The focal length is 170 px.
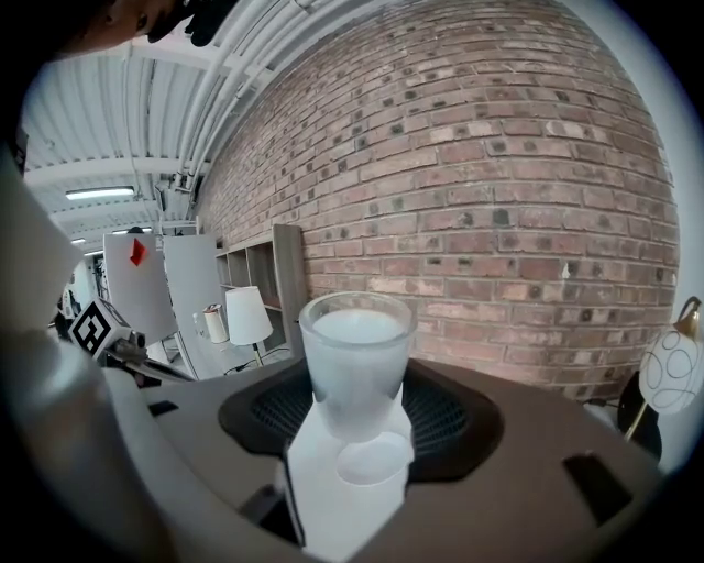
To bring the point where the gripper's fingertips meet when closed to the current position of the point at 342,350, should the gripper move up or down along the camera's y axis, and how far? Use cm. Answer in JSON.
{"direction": "up", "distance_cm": 2.7}

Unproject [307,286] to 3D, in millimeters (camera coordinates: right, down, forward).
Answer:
(-213, 29, 714)

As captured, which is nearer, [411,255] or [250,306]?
[411,255]

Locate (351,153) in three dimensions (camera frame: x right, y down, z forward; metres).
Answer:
(-0.015, -0.430, 0.486)

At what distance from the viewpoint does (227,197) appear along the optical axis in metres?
1.199

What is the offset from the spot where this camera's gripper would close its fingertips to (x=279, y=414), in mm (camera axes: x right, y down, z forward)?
(-28, 8, -47)

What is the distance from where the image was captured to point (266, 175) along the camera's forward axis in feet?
2.559

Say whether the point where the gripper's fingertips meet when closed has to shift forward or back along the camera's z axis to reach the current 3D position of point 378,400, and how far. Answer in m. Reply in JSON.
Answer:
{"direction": "back", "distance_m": 0.035}

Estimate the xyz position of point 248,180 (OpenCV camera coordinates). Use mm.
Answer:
(-736, -677, 921)

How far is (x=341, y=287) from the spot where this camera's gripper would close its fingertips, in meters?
0.503

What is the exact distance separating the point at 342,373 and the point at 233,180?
167.6 cm

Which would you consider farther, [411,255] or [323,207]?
[323,207]

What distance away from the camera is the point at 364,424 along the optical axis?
0.076 metres

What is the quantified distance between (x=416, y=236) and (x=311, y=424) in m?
0.594

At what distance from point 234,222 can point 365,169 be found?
1.199m

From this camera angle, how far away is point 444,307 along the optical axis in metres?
0.417

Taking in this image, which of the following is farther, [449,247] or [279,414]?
[449,247]

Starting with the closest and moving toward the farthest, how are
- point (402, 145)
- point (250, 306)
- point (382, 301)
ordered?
point (382, 301) → point (402, 145) → point (250, 306)

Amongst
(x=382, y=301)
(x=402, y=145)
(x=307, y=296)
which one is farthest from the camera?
(x=307, y=296)

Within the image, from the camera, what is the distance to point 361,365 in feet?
0.198

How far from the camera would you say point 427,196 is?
15.40 inches

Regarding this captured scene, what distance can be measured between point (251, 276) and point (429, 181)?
81.3 cm

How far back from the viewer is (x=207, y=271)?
124.4cm

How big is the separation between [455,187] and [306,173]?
22.45 inches

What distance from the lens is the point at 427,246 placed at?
41.7 centimetres

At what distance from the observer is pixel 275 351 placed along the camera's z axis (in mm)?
774

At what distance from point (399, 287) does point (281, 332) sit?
27.60 inches
